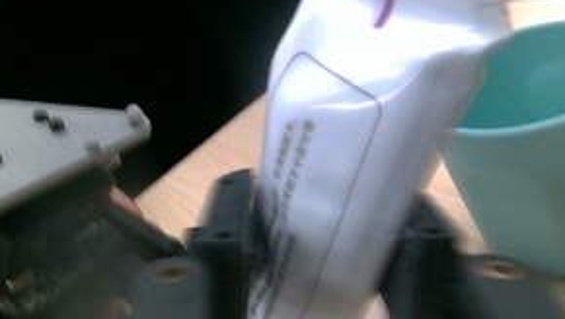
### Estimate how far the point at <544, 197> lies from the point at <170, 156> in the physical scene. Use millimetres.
About 1239 millimetres, straight-line.

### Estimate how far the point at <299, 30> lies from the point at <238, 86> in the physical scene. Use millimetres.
About 1355 millimetres, straight-line.

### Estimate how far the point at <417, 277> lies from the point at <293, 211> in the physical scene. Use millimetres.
About 26 millimetres, straight-line.

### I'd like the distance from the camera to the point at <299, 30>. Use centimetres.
Roughly 8.0 centimetres.

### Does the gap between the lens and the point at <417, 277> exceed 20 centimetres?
nope

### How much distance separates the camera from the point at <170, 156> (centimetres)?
Somewhere near 132.6 centimetres.

